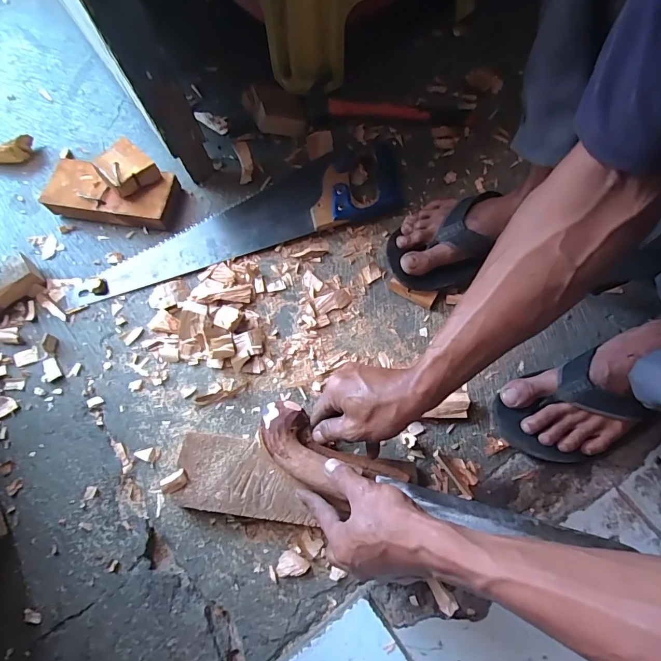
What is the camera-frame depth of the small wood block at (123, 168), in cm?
57.4
